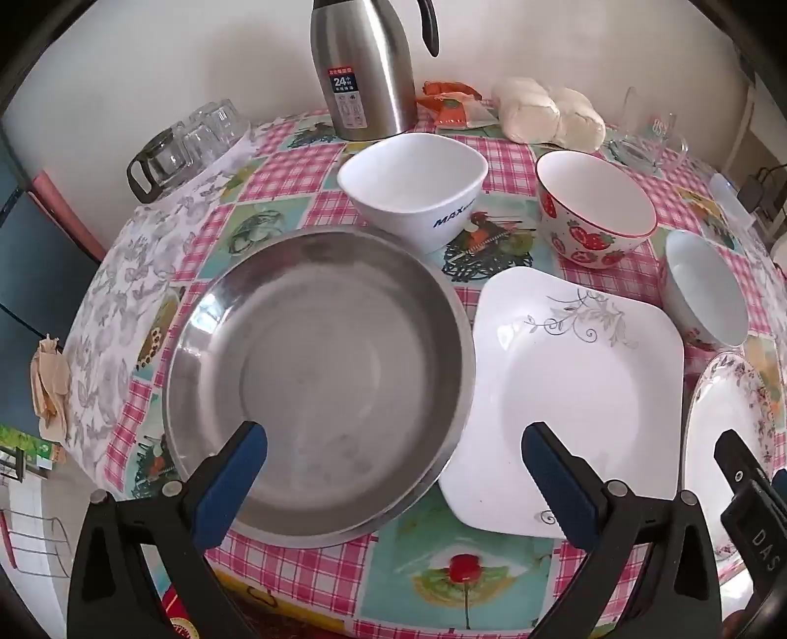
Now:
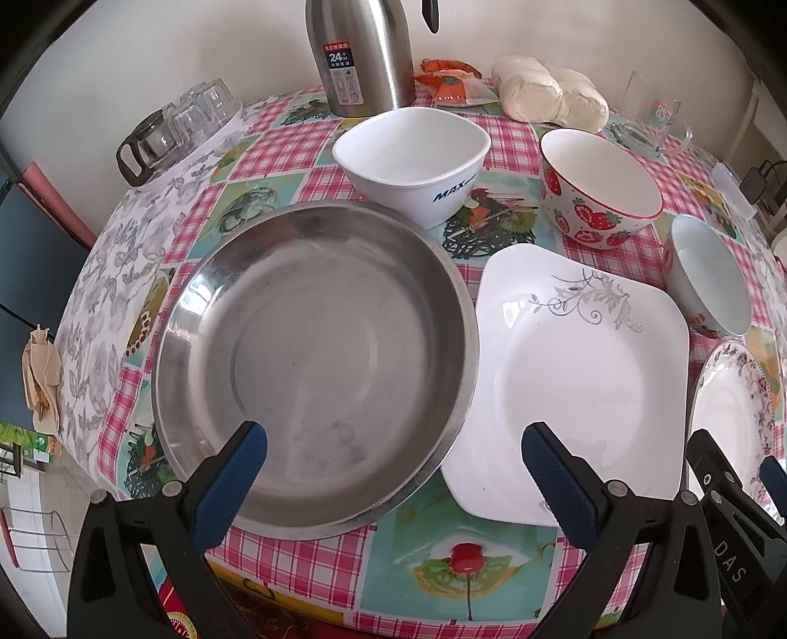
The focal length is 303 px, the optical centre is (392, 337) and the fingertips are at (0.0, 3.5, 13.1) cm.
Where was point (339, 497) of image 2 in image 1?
[342, 507]
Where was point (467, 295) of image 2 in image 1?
[465, 317]
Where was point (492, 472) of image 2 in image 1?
[489, 484]
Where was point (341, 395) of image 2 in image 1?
[344, 412]
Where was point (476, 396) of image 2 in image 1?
[473, 413]
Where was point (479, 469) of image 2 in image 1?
[477, 482]
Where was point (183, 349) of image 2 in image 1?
[193, 365]
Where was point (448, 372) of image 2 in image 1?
[447, 390]
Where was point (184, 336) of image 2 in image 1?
[194, 354]
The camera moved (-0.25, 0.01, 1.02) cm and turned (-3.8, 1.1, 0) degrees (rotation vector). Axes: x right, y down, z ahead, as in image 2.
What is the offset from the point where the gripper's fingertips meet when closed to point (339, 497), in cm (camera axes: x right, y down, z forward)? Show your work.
Same point in image 1: (342, 507)
Lens distortion: too large to triangulate
Depth by eye ≈ 15.9 cm
Right of the camera ≈ -3.1 cm
Down from the camera ≈ 9.4 cm
From the fingertips = (right, down, depth) - fingertips = (-3.1, 9.4, 15.9) - (0.0, 3.5, 13.1) = (-3.1, 5.9, 2.8) cm
Is that point where the fingertips would close? no
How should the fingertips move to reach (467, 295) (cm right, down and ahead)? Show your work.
Same point in image 1: (465, 317)
Lens distortion: small
Corrected for the turn = (465, 317) rotated by (3.8, -1.1, 0) degrees = (459, 297)
Shift in x = 459 - 467 = -8 px, too small to triangulate
Depth by eye ≈ 16.7 cm
Right of the camera ≈ 4.3 cm
Down from the camera ≈ -2.4 cm
From the fingertips = (right, down, depth) - fingertips = (4.3, -2.4, 16.7) - (0.0, 3.5, 13.1) = (4.3, -5.9, 3.6) cm
Is that point where the fingertips would close? no
